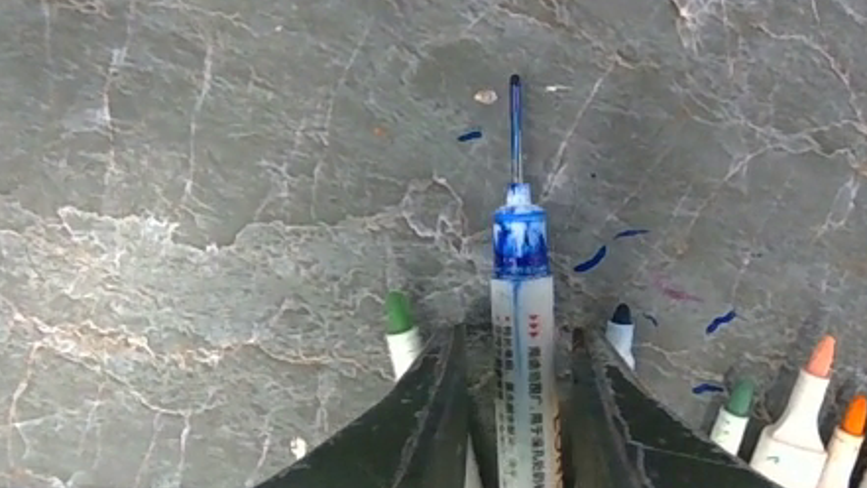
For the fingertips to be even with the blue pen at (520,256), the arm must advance 0.010 m.
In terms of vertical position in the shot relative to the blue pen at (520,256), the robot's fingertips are further down.
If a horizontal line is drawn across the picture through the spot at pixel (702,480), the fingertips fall above it.
